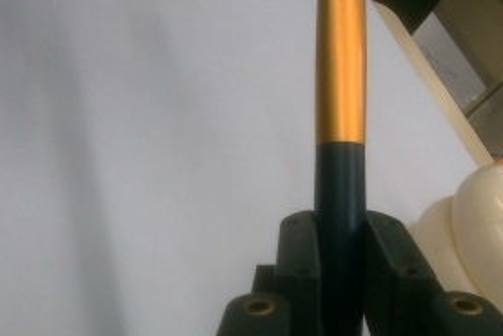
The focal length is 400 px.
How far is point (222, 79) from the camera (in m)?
0.30
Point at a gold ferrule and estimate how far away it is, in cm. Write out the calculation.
Position in the image: (340, 113)
Opposite edges: (316, 72), (364, 72)
Span in the image = 364 - 316 = 48 px
Physical span ~ 1.0 cm
Distance = focal length * physical span / span in the image = 400 * 1.0 / 48 = 8.3 cm
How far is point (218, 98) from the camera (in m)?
0.28
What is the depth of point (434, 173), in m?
0.39
